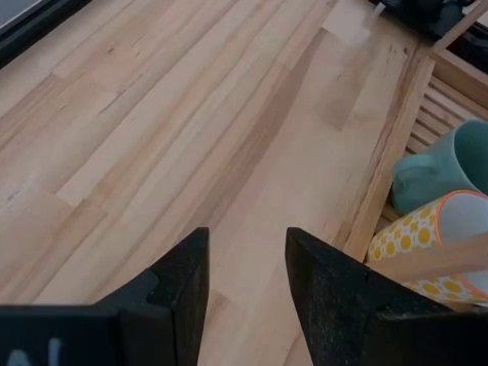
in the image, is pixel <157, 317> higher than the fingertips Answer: Nope.
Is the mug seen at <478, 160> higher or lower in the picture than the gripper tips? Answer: Higher.
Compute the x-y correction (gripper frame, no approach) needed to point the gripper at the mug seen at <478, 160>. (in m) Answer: 0.254 m to the right and 0.035 m down.
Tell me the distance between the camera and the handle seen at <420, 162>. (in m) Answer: About 0.305 m.
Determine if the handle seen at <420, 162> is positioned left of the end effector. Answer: Nope.
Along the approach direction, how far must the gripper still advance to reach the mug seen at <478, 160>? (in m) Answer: About 0.235 m.
